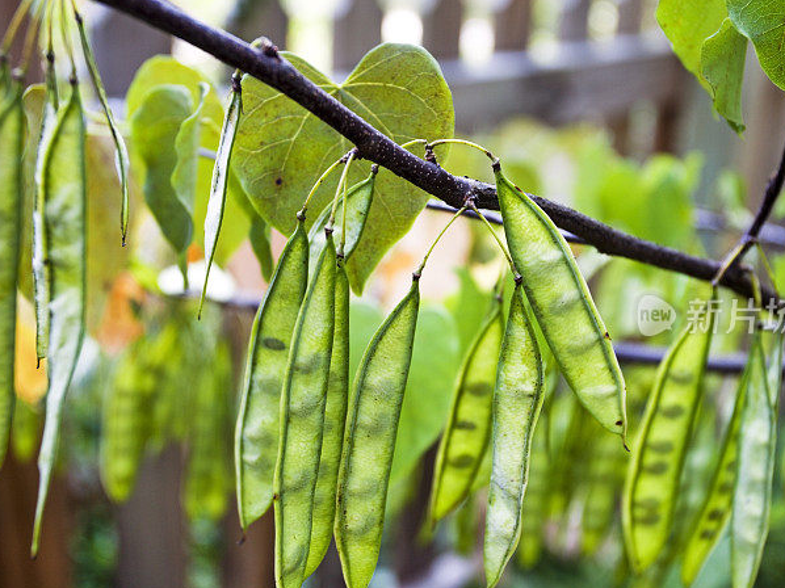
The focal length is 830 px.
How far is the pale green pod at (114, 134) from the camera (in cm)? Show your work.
Opposite edges: (78, 10), (126, 245)
Real size ≈ 8.6 cm
Size in the image = √((126 − 78)² + (245 − 10)²) = 240 px
Depth = focal length × real size / size in the image = 830 × 8.6 / 240 = 29.7 cm
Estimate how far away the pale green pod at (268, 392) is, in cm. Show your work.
Opposite edges: (298, 217), (247, 529)
Real size ≈ 11.6 cm
Size in the image = √((298 − 247)² + (529 − 217)²) = 316 px
Depth = focal length × real size / size in the image = 830 × 11.6 / 316 = 30.5 cm
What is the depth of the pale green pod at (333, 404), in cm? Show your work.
Opposite edges: (343, 268), (311, 574)
Real size ≈ 10.7 cm
Size in the image = √((343 − 311)² + (574 − 268)²) = 308 px
Depth = focal length × real size / size in the image = 830 × 10.7 / 308 = 28.8 cm
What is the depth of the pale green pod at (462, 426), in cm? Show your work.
Opposite edges: (500, 300), (440, 520)
Real size ≈ 10.3 cm
Size in the image = √((500 − 440)² + (520 − 300)²) = 228 px
Depth = focal length × real size / size in the image = 830 × 10.3 / 228 = 37.5 cm
